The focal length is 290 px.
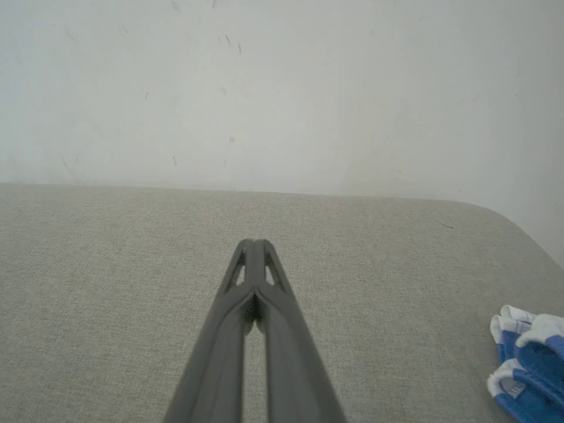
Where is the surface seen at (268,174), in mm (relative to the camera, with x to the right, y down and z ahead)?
(-29, -73, 585)

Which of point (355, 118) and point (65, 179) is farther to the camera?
point (65, 179)

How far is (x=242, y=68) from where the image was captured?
47.5cm

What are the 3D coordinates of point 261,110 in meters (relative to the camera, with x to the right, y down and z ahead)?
(-0.037, -0.179, 0.514)

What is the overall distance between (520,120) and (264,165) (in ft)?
1.438

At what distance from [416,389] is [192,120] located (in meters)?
0.509

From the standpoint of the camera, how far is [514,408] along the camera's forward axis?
189 mm

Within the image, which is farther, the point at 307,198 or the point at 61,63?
the point at 61,63

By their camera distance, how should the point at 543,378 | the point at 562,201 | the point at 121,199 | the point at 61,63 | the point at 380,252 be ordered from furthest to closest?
1. the point at 562,201
2. the point at 61,63
3. the point at 121,199
4. the point at 380,252
5. the point at 543,378

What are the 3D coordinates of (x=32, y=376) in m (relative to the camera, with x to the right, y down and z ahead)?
(-0.180, 0.120, 0.188)

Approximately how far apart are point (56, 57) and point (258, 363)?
0.614 meters

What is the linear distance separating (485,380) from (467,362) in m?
0.015

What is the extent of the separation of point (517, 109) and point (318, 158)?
32.7 cm

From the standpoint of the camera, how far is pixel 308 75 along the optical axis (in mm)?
477

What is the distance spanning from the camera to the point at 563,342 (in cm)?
17.9

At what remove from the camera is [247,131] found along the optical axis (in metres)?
0.537

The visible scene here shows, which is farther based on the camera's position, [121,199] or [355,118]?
[355,118]

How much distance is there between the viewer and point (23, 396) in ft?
0.585

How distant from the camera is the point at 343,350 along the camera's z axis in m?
0.224

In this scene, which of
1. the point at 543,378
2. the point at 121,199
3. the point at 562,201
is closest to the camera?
the point at 543,378

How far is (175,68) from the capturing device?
481 millimetres

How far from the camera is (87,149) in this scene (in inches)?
22.84

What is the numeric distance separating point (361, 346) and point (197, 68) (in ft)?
1.554
